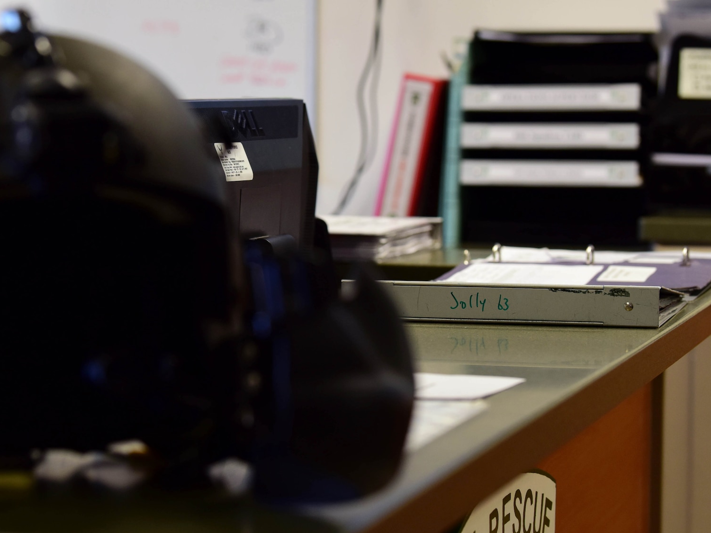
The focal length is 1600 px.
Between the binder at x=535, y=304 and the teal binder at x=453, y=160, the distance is 119 centimeters.
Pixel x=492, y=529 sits 121 centimeters from the camera.
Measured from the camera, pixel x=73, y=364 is 91 centimeters away.
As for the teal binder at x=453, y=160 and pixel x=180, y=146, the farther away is the teal binder at x=453, y=160.
